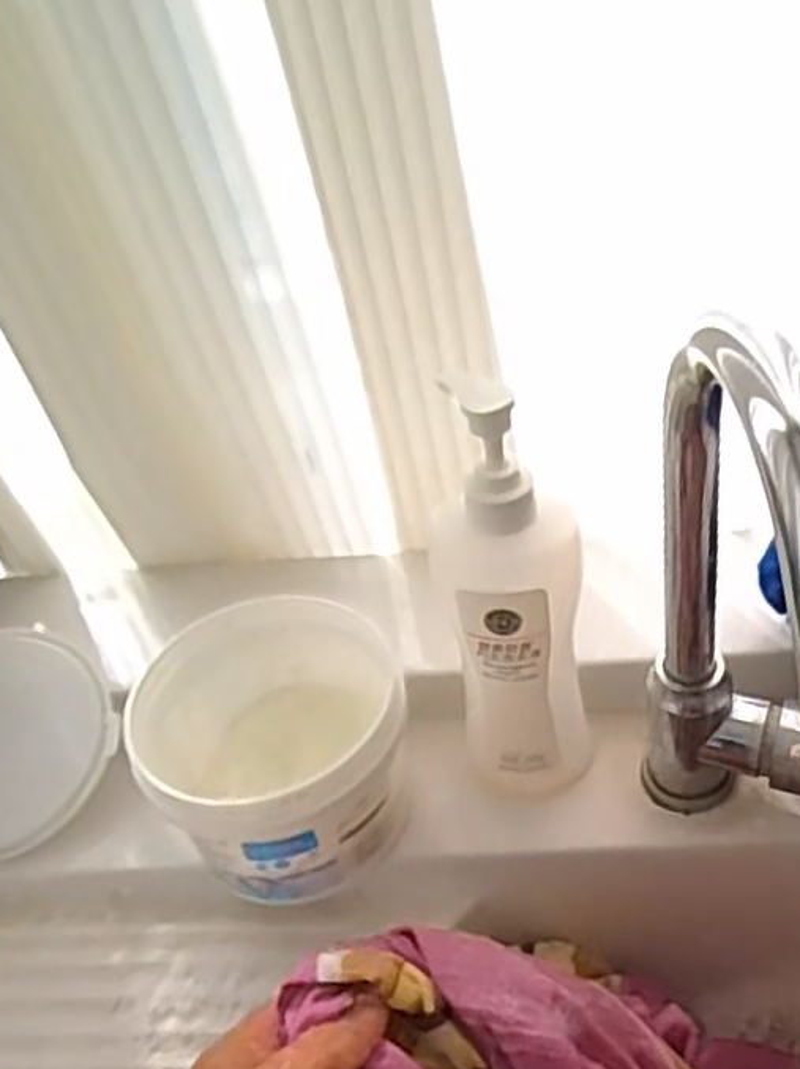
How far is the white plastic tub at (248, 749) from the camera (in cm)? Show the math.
Endpoints: (264, 596), (264, 904)
True span ≈ 15.2 cm
Span in the image = 904 - 596 = 308 px
Focal length ≈ 1060 px
Distance = focal length × true span / span in the image = 1060 × 15.2 / 308 = 52.3 cm
